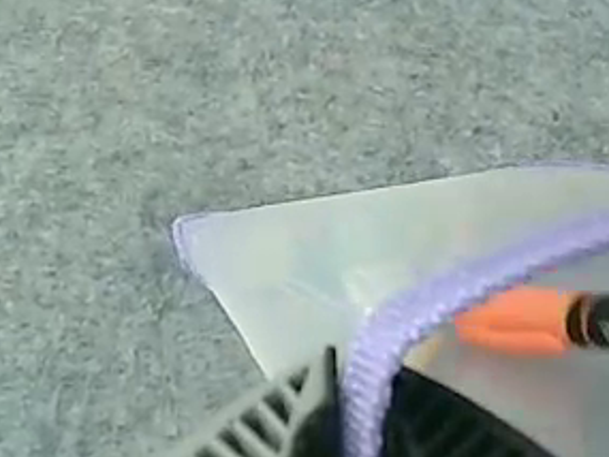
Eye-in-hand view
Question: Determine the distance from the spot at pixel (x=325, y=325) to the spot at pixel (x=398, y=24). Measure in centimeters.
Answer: 12.2 centimetres

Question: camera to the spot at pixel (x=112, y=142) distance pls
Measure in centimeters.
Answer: 33.6 centimetres

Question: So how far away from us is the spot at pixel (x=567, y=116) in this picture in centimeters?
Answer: 34.4 centimetres

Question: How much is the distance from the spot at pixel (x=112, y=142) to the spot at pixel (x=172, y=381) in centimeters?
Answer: 8.7 centimetres

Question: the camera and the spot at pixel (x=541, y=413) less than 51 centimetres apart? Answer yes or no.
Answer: yes

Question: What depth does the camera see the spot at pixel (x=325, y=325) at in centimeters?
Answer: 31.0 centimetres

